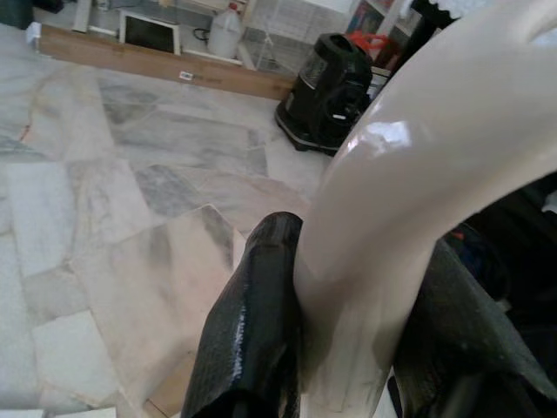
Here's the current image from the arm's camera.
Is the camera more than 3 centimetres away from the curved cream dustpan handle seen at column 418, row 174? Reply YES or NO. YES
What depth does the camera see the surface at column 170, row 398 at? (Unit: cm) 70.0 centimetres
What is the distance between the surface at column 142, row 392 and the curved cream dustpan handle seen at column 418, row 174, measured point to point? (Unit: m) 0.809 metres
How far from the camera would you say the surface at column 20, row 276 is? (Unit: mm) 777 millimetres
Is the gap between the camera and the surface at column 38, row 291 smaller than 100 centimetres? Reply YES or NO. YES
